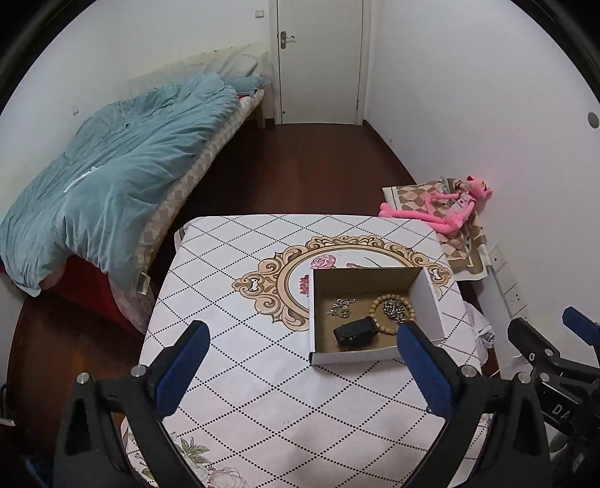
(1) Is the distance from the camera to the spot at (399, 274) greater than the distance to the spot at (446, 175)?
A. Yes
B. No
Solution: B. No
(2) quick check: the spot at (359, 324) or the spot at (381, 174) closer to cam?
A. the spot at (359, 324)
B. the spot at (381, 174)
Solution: A. the spot at (359, 324)
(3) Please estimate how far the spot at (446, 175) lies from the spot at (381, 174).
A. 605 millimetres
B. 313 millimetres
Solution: A. 605 millimetres
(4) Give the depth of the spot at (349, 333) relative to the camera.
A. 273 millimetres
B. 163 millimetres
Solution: A. 273 millimetres
